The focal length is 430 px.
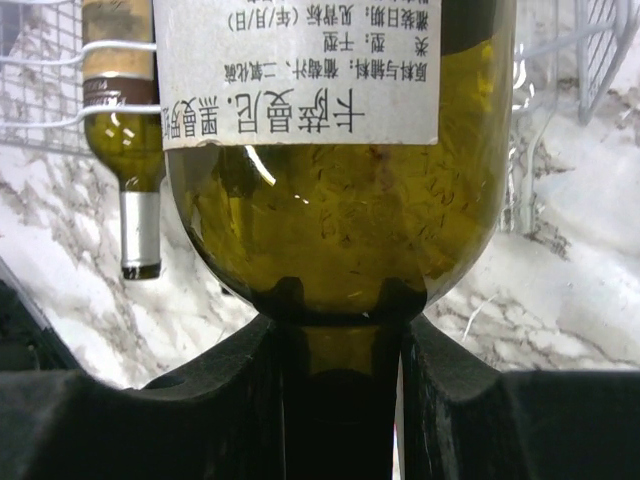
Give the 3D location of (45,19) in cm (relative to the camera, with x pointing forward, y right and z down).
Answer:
(47.3, -28.0, -22.7)

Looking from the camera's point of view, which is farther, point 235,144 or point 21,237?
point 21,237

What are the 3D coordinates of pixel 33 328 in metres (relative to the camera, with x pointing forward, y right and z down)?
(0.475, -0.294, 0.092)

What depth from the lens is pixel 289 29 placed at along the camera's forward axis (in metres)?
0.066

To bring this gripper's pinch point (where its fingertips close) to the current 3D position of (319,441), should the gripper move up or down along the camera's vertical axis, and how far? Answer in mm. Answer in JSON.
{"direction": "down", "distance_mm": 28}

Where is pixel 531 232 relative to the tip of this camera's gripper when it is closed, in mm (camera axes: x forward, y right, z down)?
(125, 130, -25)

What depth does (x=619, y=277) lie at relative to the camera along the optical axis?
0.252 m

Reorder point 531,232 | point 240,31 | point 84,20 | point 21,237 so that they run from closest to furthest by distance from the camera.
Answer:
point 240,31
point 531,232
point 84,20
point 21,237

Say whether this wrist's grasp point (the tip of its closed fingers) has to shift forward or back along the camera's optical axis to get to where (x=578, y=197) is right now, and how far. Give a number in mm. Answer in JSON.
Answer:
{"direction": "forward", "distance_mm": 113}

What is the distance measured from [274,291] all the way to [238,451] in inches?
1.11

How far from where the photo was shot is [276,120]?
68 mm

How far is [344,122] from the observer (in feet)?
0.221

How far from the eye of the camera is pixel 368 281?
7.9 centimetres

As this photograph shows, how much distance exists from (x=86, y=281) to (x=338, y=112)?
454mm

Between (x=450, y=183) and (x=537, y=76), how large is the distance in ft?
0.818

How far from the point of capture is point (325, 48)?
0.066 metres

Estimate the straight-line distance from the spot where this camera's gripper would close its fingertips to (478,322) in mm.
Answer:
176

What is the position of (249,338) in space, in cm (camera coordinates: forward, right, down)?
(10.0, -1.6, 2.2)

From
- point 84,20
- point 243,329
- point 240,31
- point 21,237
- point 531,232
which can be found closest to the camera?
point 240,31

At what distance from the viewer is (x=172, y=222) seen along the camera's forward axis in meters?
0.403

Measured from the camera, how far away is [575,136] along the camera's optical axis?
0.262m

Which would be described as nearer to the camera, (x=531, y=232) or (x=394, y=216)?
(x=394, y=216)

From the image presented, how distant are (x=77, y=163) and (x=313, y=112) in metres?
0.460

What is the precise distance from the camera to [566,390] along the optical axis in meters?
0.032

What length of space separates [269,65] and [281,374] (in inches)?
2.93

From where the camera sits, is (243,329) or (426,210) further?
(243,329)
